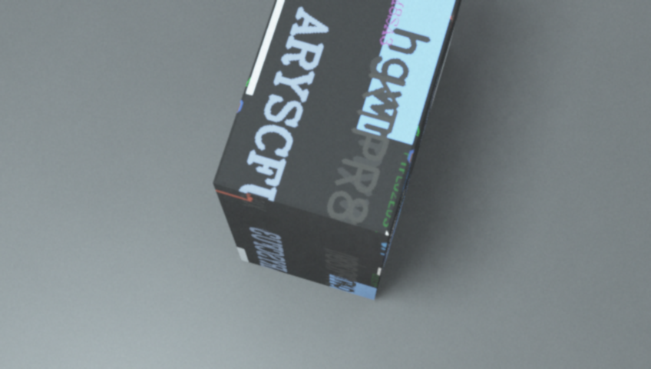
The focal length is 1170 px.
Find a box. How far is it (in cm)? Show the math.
Position in the image: (332, 134)
Opposite edges: (242, 98), (417, 150)
Size in the image = sqrt((417 - 242)^2 + (150 - 98)^2) = 183 px
True size: about 4.4 cm
Distance = focal length * true size / size in the image = 1170 * 4.4 / 183 = 28.1 cm
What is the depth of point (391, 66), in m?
0.285
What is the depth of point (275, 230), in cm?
30.9
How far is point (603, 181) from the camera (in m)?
0.376
